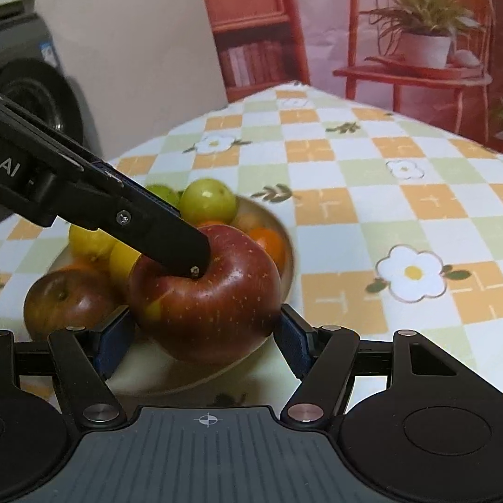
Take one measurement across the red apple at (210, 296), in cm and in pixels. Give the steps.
True size ≈ 5.6 cm
Edges: (143, 330), (275, 265)
Apparent size = √((275 − 143)² + (330 − 265)²) = 147 px
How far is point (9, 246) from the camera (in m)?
0.36
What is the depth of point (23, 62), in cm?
89.7
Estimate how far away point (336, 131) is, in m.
0.41
